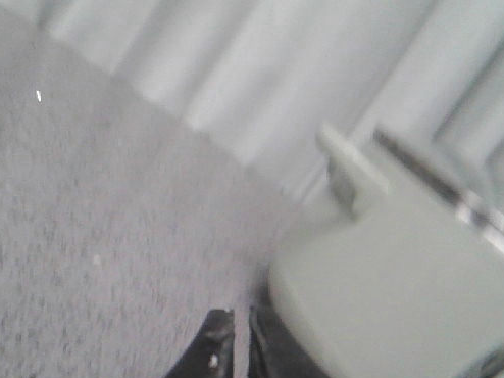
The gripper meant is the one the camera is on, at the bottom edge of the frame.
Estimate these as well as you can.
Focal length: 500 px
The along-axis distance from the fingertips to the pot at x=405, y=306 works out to 131 millimeters.
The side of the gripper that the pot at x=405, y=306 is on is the right.
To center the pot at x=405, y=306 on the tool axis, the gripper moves 87 millimeters to the right and 59 millimeters down.
